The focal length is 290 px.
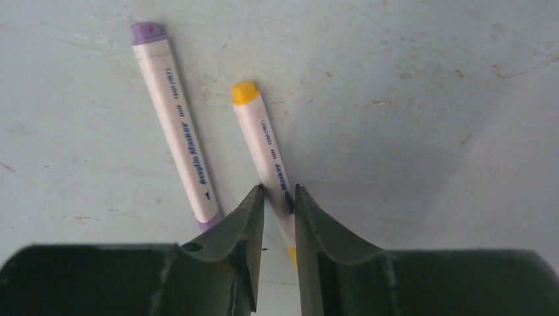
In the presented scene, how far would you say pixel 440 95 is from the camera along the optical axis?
137mm

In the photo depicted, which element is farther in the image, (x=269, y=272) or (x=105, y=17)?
(x=269, y=272)

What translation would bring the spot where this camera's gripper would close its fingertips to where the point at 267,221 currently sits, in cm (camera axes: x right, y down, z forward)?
(-0.6, 1.9, 1.3)

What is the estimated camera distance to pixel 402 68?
0.129 metres

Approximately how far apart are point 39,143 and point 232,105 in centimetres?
9.0

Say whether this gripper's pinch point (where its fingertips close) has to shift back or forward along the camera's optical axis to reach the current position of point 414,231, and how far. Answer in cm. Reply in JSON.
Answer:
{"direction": "forward", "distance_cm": 2.9}

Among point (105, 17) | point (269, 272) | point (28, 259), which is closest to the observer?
point (28, 259)

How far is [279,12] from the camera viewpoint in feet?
0.372

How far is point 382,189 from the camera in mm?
160

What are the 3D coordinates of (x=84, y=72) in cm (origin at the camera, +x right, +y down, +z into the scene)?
(-8.2, -3.6, 11.6)

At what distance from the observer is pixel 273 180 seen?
0.139 meters

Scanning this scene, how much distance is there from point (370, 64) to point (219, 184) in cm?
9.4

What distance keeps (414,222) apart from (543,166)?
0.079 m

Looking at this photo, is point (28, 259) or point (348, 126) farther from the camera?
point (348, 126)

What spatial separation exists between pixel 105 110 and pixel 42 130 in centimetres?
3.1

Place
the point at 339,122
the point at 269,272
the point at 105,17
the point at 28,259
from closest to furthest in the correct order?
the point at 28,259, the point at 105,17, the point at 339,122, the point at 269,272

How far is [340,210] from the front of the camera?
16.4 cm

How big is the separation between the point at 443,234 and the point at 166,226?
171 mm

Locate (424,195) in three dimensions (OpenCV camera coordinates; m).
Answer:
(0.083, 0.022, 0.165)

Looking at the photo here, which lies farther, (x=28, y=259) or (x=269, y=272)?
(x=269, y=272)

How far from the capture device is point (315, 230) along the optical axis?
86 mm

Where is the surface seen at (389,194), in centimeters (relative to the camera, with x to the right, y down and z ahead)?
(6.1, 2.1, 16.2)

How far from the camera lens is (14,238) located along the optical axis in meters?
0.152

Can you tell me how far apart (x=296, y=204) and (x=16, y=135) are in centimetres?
12.9

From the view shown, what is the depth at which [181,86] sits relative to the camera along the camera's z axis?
0.123 meters

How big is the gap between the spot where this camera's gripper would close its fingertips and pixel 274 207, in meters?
0.009

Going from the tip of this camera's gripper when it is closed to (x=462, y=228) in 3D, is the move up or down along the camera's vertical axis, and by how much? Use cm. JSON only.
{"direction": "down", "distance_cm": 2.9}
